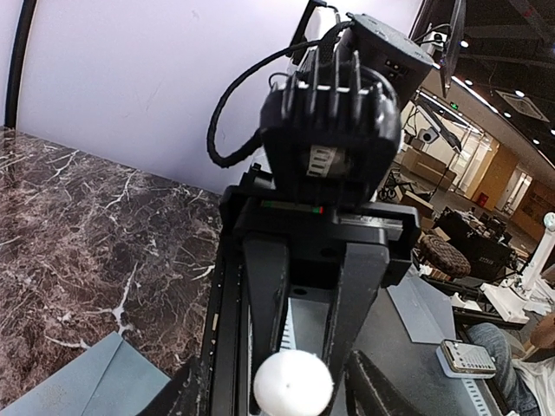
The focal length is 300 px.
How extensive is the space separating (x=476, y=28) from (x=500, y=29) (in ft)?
1.412

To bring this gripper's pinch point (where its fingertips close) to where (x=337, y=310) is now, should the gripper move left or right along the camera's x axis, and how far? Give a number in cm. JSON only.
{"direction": "right", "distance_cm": 2.5}

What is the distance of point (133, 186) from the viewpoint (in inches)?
23.37

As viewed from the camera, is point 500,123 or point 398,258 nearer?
point 398,258

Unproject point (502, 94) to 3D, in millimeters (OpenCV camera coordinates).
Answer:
(3657, -1800, 3453)

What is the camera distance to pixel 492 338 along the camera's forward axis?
509 mm

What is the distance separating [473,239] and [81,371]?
11.376ft

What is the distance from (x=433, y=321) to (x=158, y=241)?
57.0 centimetres

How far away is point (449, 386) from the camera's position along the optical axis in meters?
0.382

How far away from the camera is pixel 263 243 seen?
131 millimetres

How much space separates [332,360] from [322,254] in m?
0.050

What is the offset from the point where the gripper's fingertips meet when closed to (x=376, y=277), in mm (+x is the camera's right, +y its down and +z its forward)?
(43, -25, 26)

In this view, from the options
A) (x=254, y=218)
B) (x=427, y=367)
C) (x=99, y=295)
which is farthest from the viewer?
(x=427, y=367)

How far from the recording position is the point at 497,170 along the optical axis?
141.76 inches

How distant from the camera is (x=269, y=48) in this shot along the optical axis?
0.622m

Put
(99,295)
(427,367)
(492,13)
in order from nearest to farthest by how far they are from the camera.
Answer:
(99,295) → (427,367) → (492,13)

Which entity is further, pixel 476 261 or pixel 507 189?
pixel 507 189

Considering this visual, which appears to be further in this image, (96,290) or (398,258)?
(96,290)

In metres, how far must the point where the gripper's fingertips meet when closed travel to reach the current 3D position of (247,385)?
0.258

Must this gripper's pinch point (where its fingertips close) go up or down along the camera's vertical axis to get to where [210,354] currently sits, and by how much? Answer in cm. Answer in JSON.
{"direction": "down", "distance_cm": 12.1}

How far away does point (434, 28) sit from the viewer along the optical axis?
560 mm

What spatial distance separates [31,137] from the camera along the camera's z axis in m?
0.592

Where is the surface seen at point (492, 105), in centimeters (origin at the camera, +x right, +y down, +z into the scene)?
(349.2, -162.9, 356.5)

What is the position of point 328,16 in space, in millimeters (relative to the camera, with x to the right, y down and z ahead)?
(82, -274, 356)

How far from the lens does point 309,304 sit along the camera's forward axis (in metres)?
0.469

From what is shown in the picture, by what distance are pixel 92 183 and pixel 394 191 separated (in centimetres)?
394.4

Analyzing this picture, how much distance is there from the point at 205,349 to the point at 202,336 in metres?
0.020
